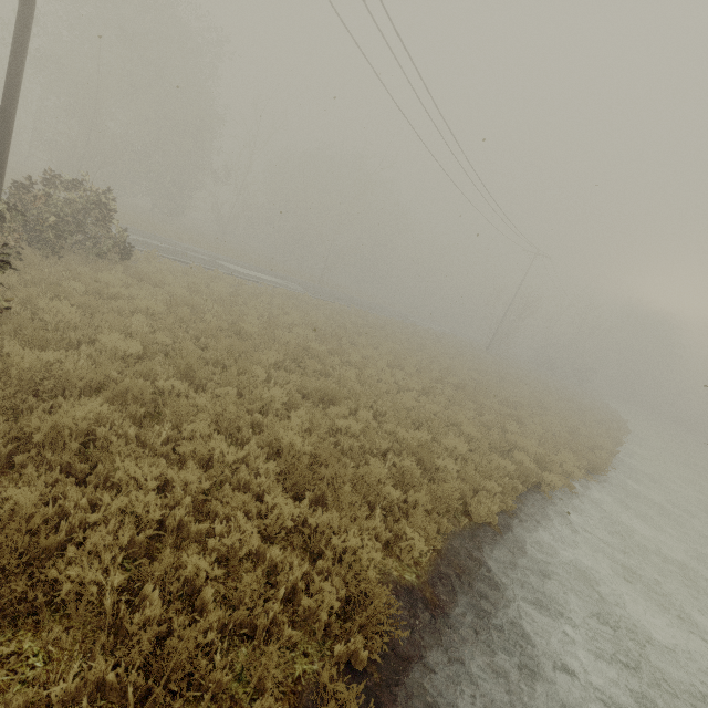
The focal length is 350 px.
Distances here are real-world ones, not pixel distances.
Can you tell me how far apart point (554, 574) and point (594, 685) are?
197 cm

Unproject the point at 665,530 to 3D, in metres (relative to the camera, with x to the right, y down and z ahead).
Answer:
(10.03, 5.68, 11.40)

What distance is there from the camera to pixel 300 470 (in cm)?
561

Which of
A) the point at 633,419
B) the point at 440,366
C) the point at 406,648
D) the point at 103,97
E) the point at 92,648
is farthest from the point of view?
the point at 633,419

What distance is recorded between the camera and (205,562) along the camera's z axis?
353 cm

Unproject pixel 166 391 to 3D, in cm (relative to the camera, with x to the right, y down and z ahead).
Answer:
(-341, 67, 643)

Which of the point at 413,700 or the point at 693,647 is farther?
the point at 693,647

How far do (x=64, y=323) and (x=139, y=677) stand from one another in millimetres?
7130

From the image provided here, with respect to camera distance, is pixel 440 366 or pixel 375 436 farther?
pixel 440 366

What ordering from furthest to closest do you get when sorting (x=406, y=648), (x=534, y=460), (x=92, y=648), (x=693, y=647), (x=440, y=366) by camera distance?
1. (x=440, y=366)
2. (x=534, y=460)
3. (x=693, y=647)
4. (x=406, y=648)
5. (x=92, y=648)

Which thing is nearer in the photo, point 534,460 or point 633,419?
point 534,460

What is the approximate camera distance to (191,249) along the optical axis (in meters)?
23.7

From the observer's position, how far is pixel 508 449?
38.4ft

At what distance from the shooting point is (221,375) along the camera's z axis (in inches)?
303

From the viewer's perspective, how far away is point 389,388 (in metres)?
11.9

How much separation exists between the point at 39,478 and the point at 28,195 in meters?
10.2

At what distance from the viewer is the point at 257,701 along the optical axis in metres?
2.84

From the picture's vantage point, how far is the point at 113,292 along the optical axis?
9.77 m

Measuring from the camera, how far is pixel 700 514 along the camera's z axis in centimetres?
1456
